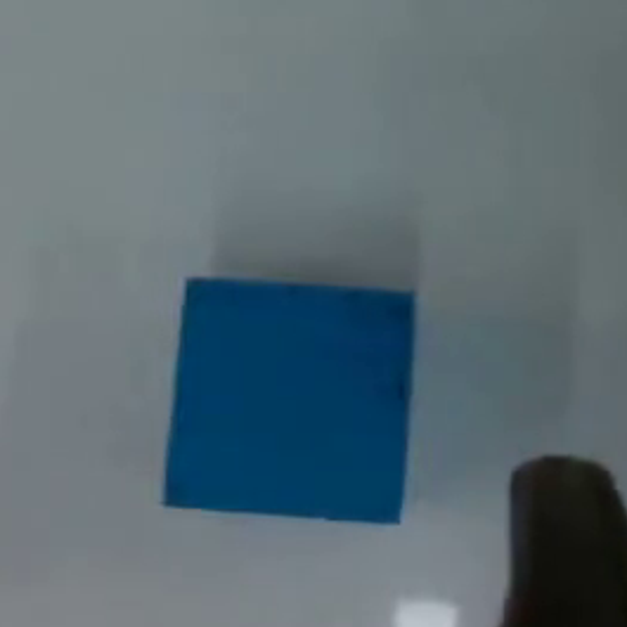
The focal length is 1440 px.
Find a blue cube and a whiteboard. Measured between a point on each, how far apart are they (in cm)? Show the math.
Blue cube: pixel (292, 384), depth ~ 30.6 cm
Whiteboard: pixel (166, 5), depth ~ 37.9 cm
Offset in the image plane ~ 9.6 cm
Depth offset = 37.9 - 30.6 = 7.3 cm
Total distance = sqrt(offset in the image plane**2 + depth offset**2) = sqrt(9.6**2 + 7.3**2) = 12.1 cm
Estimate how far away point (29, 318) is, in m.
0.364
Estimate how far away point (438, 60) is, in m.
0.370
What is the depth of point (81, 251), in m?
0.366
